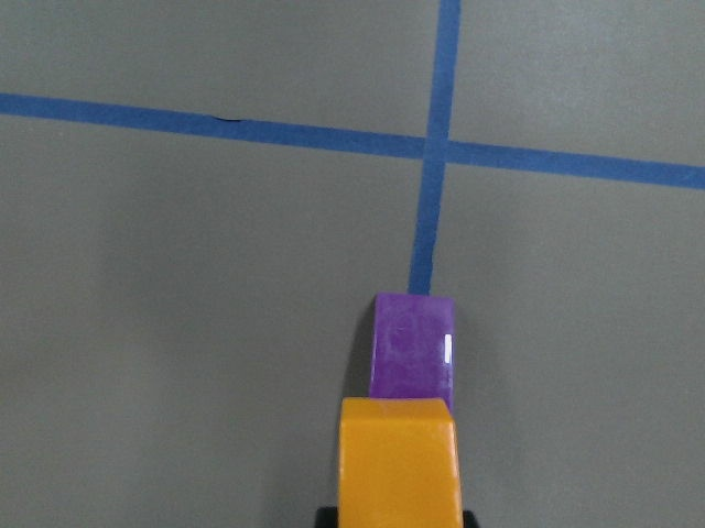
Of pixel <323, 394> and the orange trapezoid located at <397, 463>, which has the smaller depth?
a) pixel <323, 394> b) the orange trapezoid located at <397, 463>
b)
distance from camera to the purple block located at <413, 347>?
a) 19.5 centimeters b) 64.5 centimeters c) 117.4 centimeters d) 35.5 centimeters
a)
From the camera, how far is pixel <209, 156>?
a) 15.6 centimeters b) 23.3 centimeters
b)
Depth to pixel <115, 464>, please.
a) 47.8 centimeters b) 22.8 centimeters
b)
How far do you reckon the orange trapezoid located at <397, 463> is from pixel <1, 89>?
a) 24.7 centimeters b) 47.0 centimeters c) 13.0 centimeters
a)
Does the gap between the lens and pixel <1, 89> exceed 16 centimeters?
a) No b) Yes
b)
